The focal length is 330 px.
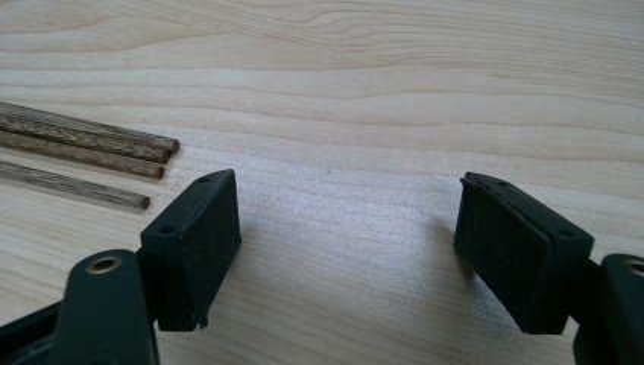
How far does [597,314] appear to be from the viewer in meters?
0.06

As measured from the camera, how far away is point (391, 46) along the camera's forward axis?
0.553ft

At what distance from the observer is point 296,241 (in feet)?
0.40

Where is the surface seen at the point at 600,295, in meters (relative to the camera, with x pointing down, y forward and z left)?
(0.021, 0.062, -0.052)

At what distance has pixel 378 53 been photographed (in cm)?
16.6

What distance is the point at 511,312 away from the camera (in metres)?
0.08

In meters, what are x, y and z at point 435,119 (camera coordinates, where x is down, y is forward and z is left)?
(-0.028, 0.148, -0.051)

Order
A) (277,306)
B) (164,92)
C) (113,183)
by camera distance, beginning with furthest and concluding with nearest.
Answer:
(164,92)
(113,183)
(277,306)

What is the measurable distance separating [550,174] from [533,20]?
0.10 metres

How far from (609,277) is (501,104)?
0.364ft

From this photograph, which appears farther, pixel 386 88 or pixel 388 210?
pixel 386 88

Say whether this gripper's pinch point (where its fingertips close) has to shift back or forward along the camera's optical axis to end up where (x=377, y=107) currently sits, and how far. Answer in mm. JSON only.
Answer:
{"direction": "forward", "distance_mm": 38}

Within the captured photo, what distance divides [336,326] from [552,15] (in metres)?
0.20

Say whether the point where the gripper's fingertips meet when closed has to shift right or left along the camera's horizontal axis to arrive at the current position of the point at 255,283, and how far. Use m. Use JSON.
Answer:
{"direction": "left", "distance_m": 0.031}

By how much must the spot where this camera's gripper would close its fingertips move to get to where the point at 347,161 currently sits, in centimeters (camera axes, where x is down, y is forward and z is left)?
(-1.5, 2.5, -0.2)

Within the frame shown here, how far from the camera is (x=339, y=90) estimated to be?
15.5cm

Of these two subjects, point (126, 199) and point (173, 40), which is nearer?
point (126, 199)

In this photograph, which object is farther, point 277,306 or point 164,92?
point 164,92

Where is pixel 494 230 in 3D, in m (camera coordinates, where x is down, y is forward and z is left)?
(0.012, 0.083, -0.044)

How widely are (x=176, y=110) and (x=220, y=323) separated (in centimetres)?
9.4

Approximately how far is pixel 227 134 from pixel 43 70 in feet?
0.33

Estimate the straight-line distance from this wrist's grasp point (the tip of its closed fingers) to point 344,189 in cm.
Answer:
1.9

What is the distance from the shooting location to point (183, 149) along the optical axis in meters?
0.14

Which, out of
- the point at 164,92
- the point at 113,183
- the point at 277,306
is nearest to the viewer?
the point at 277,306

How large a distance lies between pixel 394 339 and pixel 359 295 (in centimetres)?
1.7

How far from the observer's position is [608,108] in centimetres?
15.2

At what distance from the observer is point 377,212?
0.13m
